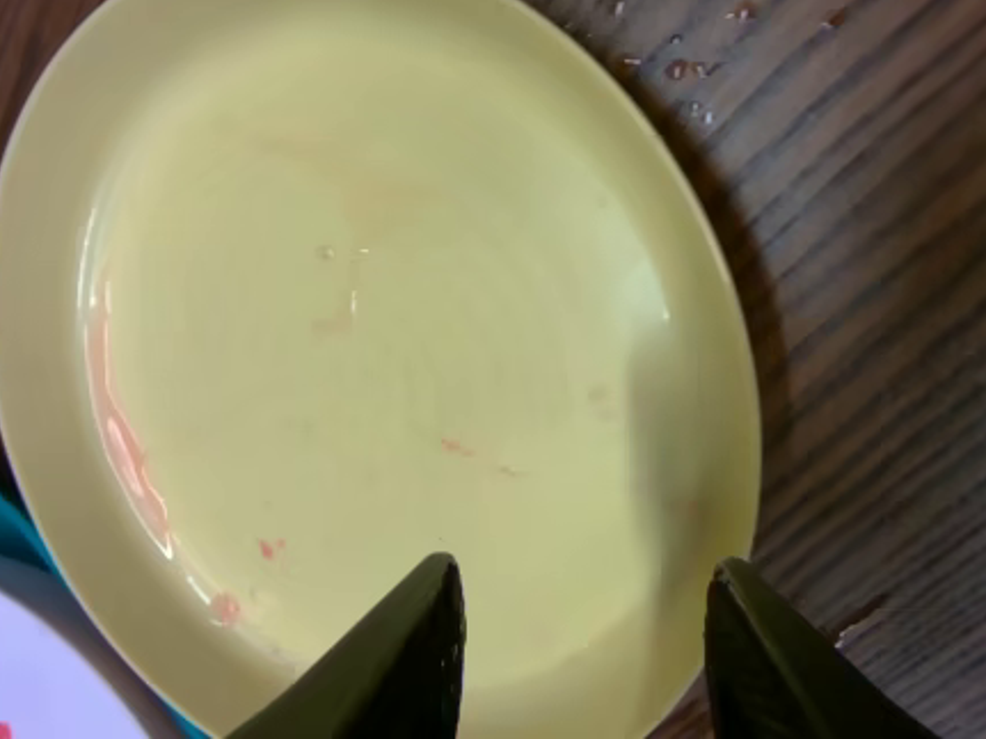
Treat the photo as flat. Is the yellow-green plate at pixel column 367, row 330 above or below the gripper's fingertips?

Above

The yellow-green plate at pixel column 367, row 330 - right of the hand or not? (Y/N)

N

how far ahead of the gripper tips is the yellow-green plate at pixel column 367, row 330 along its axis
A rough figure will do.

About 8 cm

